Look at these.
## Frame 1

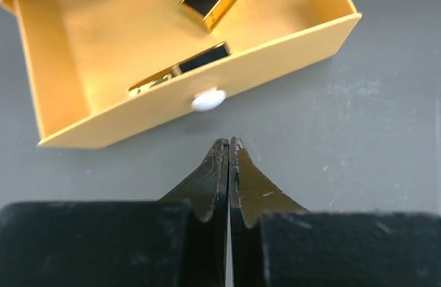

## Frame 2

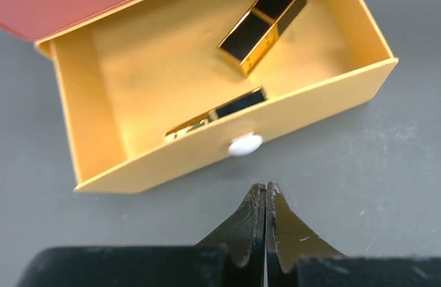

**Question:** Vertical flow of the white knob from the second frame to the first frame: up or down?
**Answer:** Up

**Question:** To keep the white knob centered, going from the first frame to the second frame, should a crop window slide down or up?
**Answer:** Down

